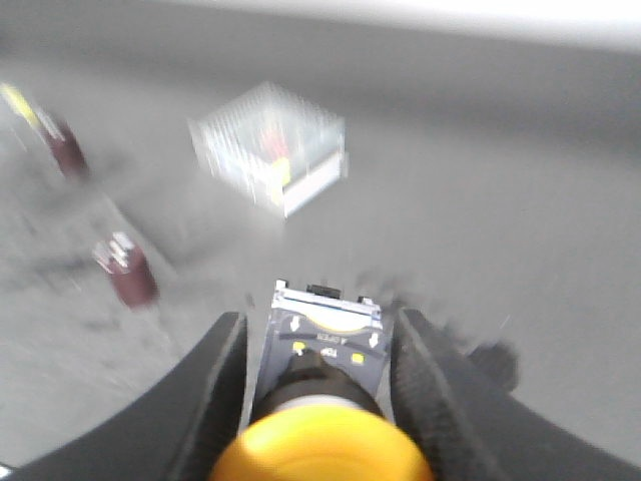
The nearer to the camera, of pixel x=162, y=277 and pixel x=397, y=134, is pixel x=162, y=277.
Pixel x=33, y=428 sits 32.8 cm from the camera.
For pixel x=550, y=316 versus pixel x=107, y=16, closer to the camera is pixel x=550, y=316.
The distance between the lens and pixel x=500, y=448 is 6.6 cm.
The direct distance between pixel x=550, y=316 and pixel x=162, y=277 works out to 31.9 cm.
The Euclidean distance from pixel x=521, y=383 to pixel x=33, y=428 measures 33.1 cm.
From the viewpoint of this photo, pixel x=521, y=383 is 35.4 cm away.
